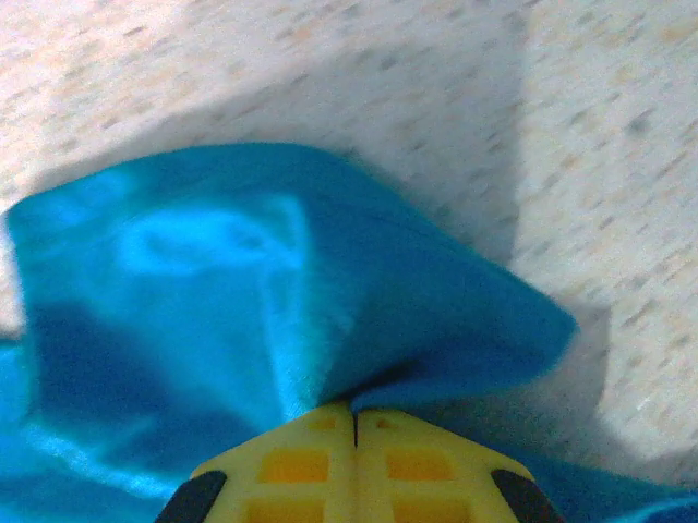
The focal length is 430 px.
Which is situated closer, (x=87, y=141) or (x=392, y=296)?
(x=392, y=296)

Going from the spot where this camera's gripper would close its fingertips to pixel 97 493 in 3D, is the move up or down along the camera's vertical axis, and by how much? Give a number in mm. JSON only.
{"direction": "down", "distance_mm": 42}

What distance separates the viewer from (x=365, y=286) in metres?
0.095

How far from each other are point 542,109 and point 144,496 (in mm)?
160

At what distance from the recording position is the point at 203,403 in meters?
0.122

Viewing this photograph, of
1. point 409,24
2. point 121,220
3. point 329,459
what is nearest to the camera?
point 329,459

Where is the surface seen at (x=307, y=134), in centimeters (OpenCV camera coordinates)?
(-1.1, -3.3, 10.6)

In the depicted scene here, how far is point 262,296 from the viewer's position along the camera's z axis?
109 millimetres

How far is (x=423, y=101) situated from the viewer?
0.322 feet

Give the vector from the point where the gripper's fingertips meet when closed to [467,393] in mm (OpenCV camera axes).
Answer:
(26, -5, 6)

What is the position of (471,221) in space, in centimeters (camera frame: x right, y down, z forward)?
(2.9, -1.1, 10.3)

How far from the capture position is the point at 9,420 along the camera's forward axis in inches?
5.74

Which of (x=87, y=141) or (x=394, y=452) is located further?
(x=87, y=141)

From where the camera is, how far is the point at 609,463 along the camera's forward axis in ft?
0.363

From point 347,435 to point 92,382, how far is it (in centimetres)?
9.3

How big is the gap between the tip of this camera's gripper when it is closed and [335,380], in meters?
0.010

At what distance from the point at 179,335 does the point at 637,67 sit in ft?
0.421

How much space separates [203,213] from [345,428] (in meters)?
0.062

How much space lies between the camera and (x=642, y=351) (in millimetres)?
102

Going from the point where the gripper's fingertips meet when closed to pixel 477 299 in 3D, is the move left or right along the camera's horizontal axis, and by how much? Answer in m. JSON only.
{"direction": "right", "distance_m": 0.027}

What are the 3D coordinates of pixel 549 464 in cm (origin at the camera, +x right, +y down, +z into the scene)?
(5.1, 5.1, 10.8)

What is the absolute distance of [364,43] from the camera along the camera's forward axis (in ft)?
0.320

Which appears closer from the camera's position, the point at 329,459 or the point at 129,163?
the point at 329,459

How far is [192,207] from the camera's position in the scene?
0.345 feet

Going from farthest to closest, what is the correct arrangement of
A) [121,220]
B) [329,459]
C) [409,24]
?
[121,220] → [409,24] → [329,459]

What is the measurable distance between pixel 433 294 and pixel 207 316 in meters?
0.062

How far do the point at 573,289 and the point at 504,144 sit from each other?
0.038 metres
